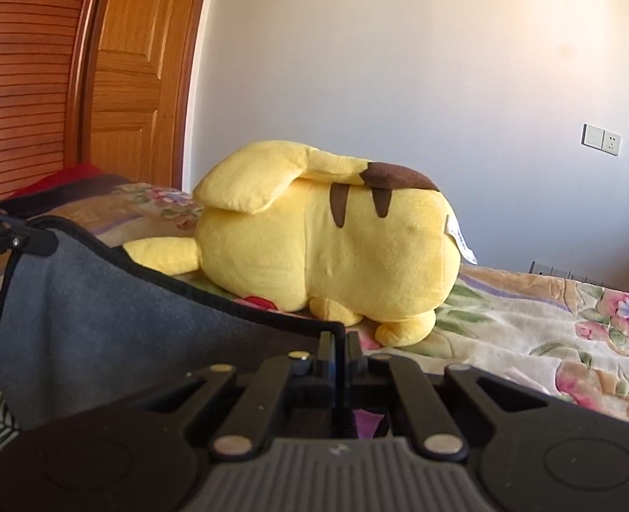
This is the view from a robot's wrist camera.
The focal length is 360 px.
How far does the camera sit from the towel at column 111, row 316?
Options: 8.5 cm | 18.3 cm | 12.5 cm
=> 18.3 cm
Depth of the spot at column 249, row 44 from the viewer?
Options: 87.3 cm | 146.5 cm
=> 146.5 cm
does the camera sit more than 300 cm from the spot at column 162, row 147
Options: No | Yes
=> No
